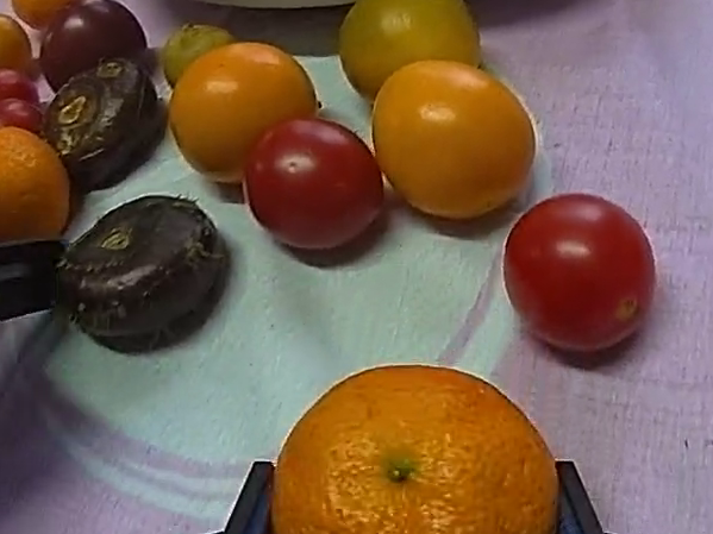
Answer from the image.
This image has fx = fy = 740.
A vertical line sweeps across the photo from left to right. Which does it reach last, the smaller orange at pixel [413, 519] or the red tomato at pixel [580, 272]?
The red tomato

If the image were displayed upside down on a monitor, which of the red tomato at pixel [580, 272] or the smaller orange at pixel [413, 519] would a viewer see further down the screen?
The red tomato

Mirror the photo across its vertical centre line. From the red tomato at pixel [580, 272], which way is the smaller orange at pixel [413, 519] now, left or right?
Right

